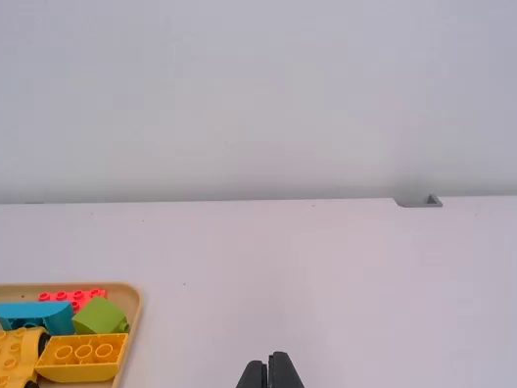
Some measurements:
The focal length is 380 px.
What's the camera depth reading for the yellow block at (x=83, y=358)? A rough figure will do. Reply in plain English.
=> The z-distance from the camera to the yellow block at (x=83, y=358) is 30 centimeters.
How far should the jaws open to grab the yellow block at (x=83, y=358)? A rough figure will do. Reply in plain English.
=> The real width of the yellow block at (x=83, y=358) is roughly 4 centimeters.
Let me know the length of the yellow block at (x=83, y=358). A rough figure will do. Reply in plain English.
=> The longest side of the yellow block at (x=83, y=358) is approximately 6 centimeters.
